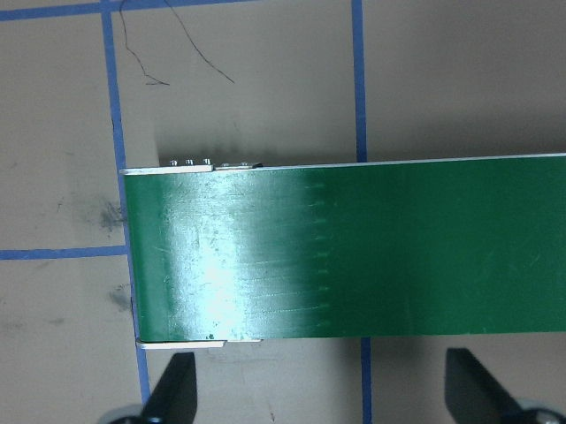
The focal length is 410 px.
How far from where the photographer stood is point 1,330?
1.476 feet

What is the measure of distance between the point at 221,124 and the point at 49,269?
0.797 feet

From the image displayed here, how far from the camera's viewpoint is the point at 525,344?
424mm

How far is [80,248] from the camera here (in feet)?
1.420

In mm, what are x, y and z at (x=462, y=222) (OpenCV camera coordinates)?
(147, 9, 344)

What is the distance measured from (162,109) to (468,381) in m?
0.369

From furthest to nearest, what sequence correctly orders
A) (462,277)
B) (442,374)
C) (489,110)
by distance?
(442,374) → (489,110) → (462,277)

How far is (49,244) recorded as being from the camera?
1.423ft

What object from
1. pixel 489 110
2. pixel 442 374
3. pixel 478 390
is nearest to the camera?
pixel 478 390

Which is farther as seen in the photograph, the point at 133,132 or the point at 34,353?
the point at 34,353

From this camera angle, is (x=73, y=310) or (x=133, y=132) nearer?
(x=133, y=132)

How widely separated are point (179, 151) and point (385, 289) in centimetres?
24.0

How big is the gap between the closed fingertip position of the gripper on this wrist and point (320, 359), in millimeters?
295

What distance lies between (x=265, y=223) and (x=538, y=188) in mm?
229

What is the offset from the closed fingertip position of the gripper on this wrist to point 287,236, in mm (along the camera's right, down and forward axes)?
(-11, -37, 191)

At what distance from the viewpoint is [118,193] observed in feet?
1.387

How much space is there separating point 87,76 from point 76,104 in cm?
3.1

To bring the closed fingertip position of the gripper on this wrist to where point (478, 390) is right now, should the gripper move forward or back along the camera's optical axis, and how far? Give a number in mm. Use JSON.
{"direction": "back", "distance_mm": 40}

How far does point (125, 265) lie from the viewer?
43.3 centimetres

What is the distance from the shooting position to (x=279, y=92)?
402 mm

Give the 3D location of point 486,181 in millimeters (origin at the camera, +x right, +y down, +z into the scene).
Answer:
(166, -25, 340)

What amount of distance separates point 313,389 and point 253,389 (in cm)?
6.5

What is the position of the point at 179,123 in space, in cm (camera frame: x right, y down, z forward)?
(-10.7, -8.9, 41.0)

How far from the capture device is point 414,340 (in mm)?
429

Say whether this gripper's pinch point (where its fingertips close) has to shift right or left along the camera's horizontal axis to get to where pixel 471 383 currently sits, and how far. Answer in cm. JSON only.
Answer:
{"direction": "right", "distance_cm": 4.4}

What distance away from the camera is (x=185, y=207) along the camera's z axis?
0.351 m

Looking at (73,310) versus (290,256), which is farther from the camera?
(73,310)
